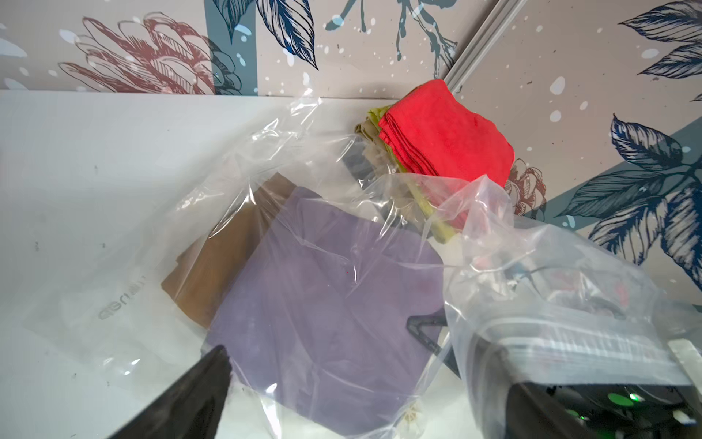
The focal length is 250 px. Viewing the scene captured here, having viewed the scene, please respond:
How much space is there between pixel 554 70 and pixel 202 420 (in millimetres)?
793

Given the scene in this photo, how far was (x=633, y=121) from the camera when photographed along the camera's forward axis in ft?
1.546

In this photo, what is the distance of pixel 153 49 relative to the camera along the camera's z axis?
426mm

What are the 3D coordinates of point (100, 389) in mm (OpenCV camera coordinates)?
(-270, 178, 266)

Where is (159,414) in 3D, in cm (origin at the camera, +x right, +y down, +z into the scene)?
(-4.8, 4.8, 6.3)

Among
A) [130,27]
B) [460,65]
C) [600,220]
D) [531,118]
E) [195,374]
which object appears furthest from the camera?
[460,65]

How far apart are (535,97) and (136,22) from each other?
2.692ft

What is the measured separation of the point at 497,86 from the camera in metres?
0.670

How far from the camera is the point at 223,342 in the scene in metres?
0.243

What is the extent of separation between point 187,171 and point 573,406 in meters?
0.581

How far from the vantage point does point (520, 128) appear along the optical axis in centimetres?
64.0

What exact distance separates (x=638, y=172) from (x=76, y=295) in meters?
0.923

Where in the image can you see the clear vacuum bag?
[304,152]

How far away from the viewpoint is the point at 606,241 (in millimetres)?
538

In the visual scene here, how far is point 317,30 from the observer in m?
0.523

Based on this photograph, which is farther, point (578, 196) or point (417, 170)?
point (578, 196)

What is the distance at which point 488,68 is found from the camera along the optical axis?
68.3cm

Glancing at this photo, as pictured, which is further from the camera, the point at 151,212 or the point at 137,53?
the point at 137,53
